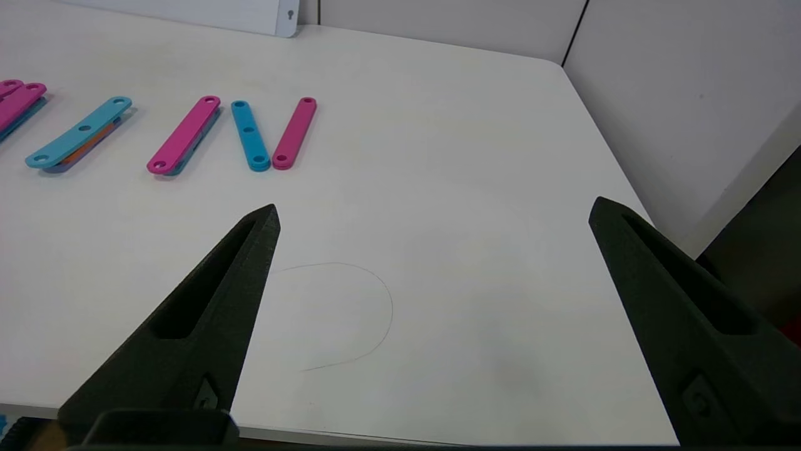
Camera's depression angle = 42 deg
